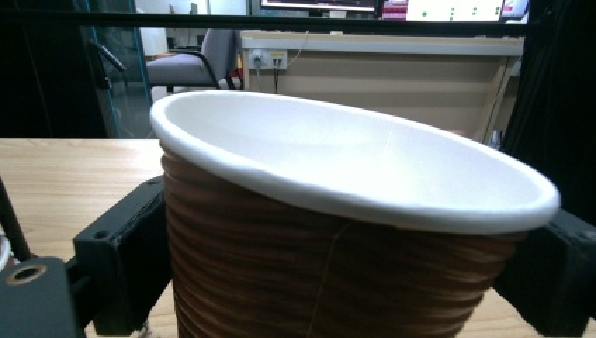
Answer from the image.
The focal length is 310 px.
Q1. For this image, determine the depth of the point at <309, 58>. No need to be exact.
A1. 1.4 m.

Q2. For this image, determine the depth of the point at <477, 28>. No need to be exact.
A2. 1.0 m.

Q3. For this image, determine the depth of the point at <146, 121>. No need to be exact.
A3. 1.8 m.

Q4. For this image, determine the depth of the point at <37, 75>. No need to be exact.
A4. 1.1 m.

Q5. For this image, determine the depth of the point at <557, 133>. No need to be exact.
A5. 1.0 m.

